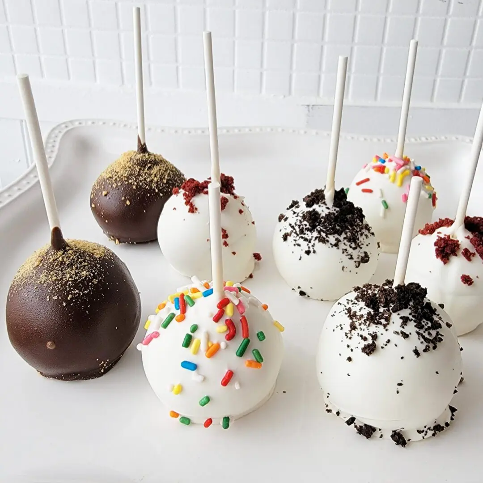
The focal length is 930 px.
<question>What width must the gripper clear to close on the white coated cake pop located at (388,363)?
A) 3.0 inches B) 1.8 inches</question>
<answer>B) 1.8 inches</answer>
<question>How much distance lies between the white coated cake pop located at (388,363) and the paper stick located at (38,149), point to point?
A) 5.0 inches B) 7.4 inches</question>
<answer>A) 5.0 inches</answer>
